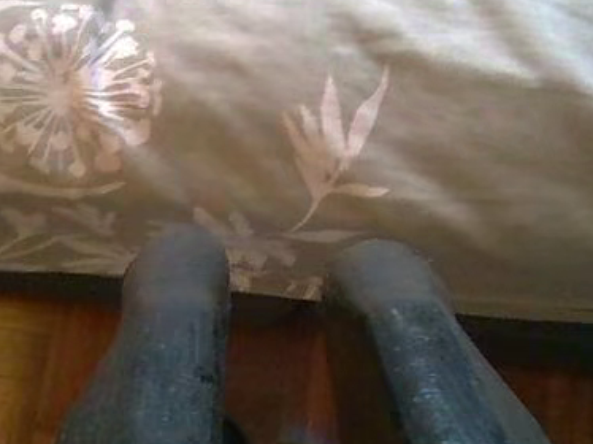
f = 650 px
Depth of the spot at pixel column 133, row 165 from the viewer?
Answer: Estimated at 29.2 cm.
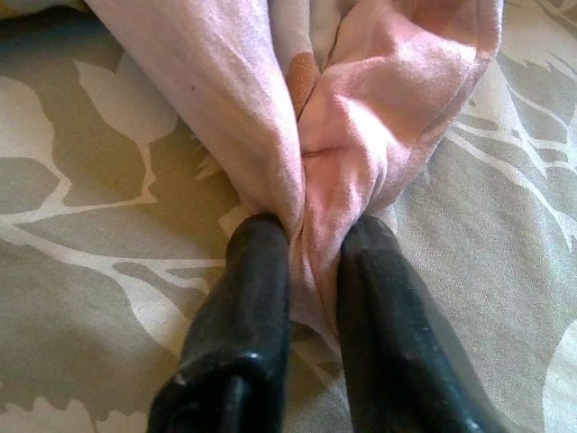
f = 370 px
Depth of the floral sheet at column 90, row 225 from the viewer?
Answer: Estimated at 9.0 cm.
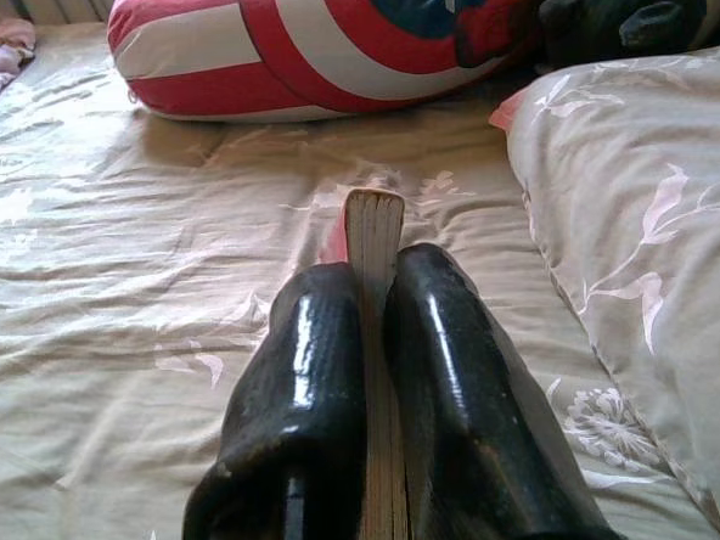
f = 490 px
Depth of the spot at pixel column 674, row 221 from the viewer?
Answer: Estimated at 32.9 cm.
